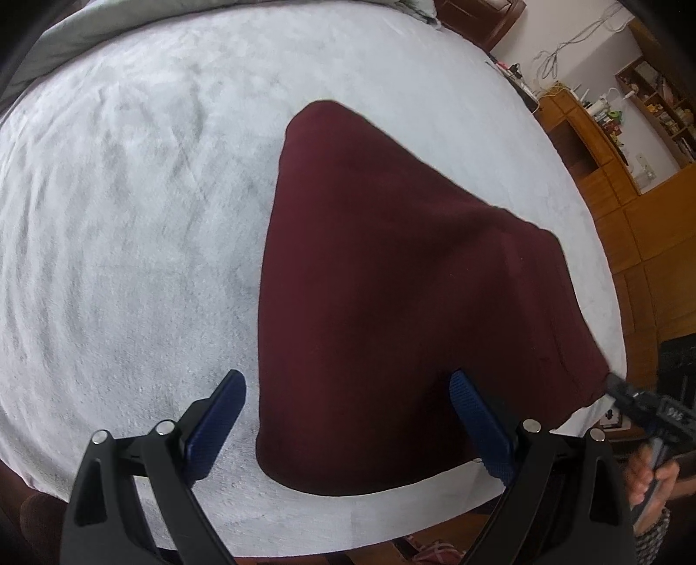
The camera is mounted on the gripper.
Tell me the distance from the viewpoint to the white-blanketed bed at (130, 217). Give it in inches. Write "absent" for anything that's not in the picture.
5.4 inches

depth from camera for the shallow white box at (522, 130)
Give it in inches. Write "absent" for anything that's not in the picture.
absent

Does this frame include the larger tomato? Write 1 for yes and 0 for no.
0

